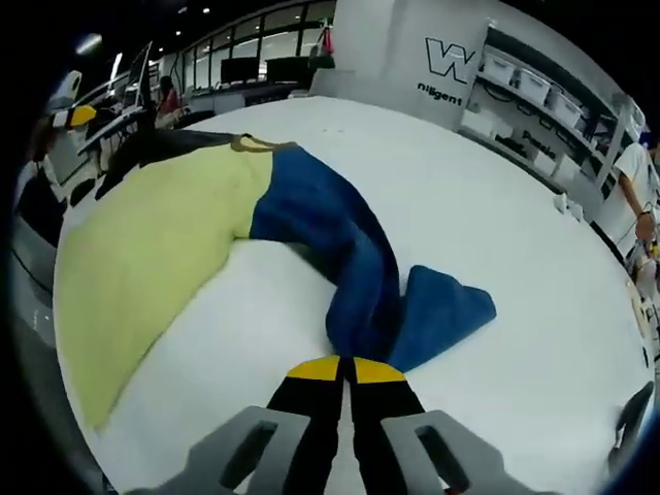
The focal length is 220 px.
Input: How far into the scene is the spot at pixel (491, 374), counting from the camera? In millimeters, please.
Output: 117 millimeters
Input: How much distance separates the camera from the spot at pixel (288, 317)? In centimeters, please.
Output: 13.9 centimeters
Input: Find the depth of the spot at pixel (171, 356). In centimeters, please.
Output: 10.3 centimeters
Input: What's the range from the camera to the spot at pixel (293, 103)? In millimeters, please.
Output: 676 millimeters
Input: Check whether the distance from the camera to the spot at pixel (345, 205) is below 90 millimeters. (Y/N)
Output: N
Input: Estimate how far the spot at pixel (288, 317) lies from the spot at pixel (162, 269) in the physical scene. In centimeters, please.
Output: 12.4 centimeters
